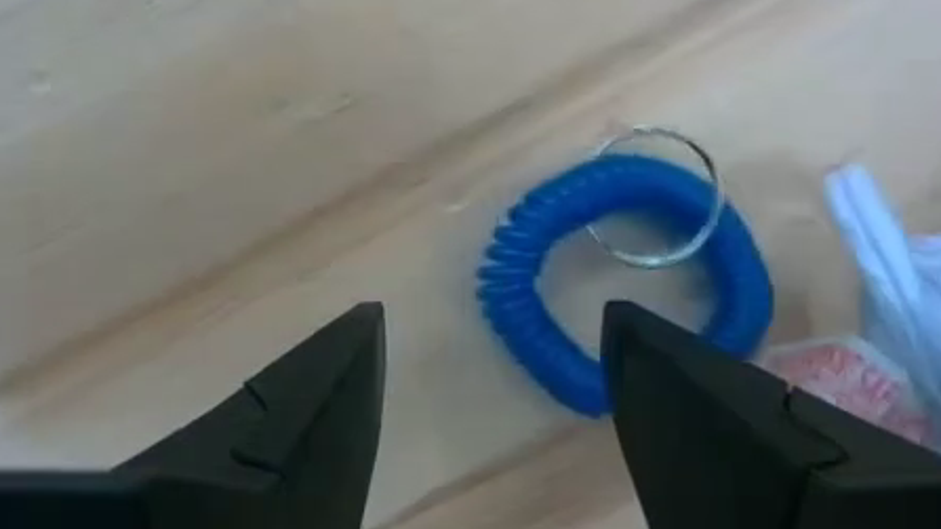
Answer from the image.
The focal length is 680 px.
pre-approach gripper alignment for the blue coil at pixel (x=615, y=182): Right 2.0 cm; up 2.0 cm
the blue coil at pixel (x=615, y=182) distance from lens: 11.6 cm
